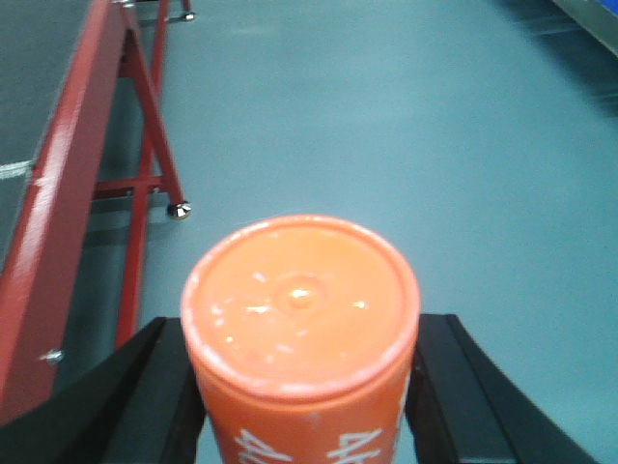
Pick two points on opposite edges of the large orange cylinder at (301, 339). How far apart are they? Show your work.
Physical size ≈ 5.0 cm
Edge pixels: (185, 339), (416, 339)
Size in the image = 416 − 185 = 231 px
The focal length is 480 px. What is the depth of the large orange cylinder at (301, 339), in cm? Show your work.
Distance = focal length × physical size / size in the image = 480 × 5.0 / 231 = 10.4 cm
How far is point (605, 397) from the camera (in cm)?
117.1
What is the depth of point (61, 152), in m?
0.648
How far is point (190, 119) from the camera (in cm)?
183.2
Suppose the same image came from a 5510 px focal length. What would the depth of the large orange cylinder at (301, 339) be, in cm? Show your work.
Distance = focal length × physical size / size in the image = 5510 × 5.0 / 231 = 119.3 cm
